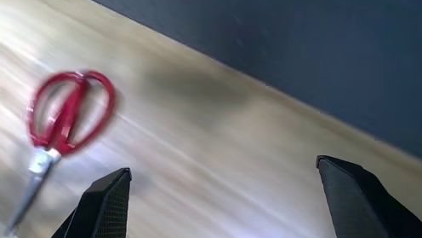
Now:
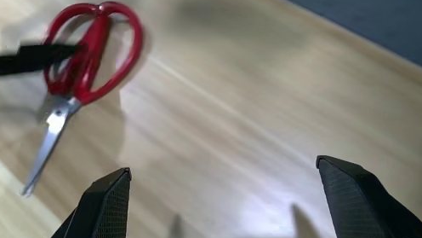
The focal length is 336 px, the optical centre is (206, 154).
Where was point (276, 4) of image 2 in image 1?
[225, 72]
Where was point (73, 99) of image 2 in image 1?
[54, 151]
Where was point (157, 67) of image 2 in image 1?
[127, 124]
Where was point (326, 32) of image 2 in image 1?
[265, 94]
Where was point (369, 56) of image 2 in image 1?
[299, 113]
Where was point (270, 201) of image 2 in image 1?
[221, 234]
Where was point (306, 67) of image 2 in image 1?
[250, 122]
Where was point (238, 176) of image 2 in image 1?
[195, 213]
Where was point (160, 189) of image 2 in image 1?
[128, 227]
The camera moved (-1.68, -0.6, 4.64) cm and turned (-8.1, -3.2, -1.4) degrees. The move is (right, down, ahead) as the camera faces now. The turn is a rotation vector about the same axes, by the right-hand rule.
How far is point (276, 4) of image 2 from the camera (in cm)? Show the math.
Match in image 1: (225, 72)
Lens distortion: small
Corrected for the turn = (225, 72) rotated by (8.1, 3.2, 1.4) degrees = (248, 20)
Parallax in x = 248 - 276 = -28 px
Pixels from centre = 248 - 206 = 42 px
Depth = (focal length · move right - pixels from centre · move ahead) / parallax = (336 · (-1.68) - 42 · 4.64) / (-28) = (-564.48 - 194.88) / (-28) = -759.36 / (-28) = 27.1 cm
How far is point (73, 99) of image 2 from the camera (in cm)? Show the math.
Match in image 1: (54, 151)
Lens distortion: small
Corrected for the turn = (54, 151) rotated by (8.1, 3.2, 1.4) degrees = (75, 100)
Parallax in x = 75 - 73 = 2 px, too small to triangulate
Depth by eye ≈ 26.8 cm
